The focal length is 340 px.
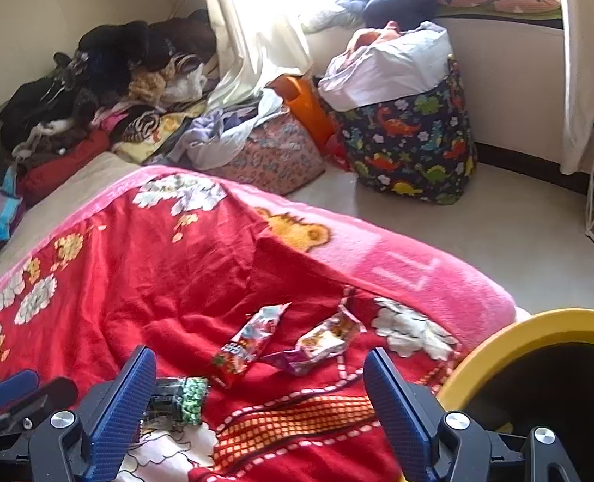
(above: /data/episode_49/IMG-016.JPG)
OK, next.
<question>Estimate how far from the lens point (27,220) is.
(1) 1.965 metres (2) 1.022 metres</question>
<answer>2</answer>
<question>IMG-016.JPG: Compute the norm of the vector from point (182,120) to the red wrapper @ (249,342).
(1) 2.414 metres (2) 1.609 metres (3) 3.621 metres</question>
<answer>2</answer>
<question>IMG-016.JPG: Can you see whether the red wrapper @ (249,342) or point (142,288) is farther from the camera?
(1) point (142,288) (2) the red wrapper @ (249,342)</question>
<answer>1</answer>
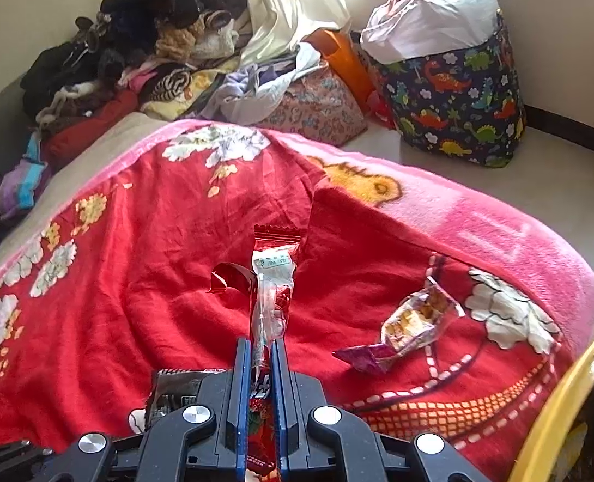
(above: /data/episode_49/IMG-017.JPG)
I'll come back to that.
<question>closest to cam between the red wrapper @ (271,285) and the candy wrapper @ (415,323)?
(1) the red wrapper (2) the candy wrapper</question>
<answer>1</answer>
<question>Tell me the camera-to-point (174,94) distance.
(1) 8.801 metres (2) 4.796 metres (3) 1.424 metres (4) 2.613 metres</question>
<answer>3</answer>
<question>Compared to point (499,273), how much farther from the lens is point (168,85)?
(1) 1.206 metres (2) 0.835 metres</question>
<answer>1</answer>
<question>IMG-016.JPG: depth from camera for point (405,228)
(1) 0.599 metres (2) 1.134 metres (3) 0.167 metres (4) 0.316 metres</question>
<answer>2</answer>
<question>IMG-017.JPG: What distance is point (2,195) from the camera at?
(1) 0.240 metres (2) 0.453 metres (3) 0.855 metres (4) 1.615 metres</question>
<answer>3</answer>
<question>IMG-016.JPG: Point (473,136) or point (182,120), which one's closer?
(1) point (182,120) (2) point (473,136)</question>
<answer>2</answer>
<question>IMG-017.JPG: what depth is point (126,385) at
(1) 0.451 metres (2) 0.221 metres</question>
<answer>2</answer>
